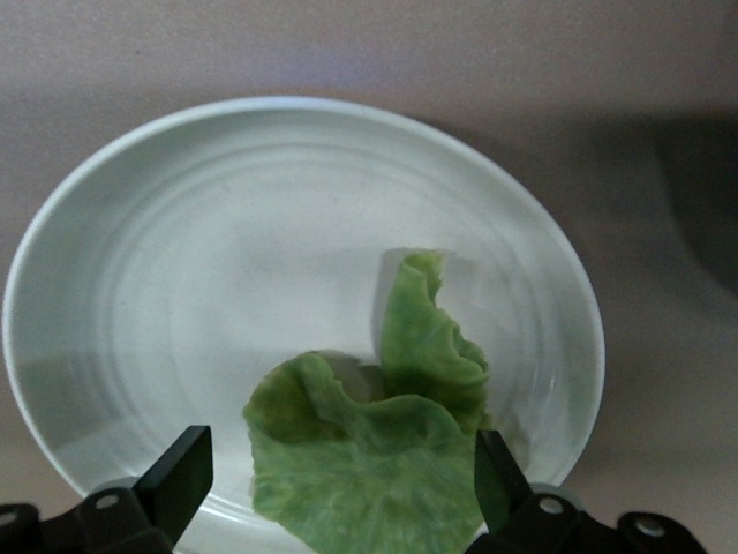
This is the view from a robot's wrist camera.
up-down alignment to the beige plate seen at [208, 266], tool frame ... up by 6.8 cm
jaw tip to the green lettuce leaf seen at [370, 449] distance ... 1.1 cm
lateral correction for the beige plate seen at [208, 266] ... left
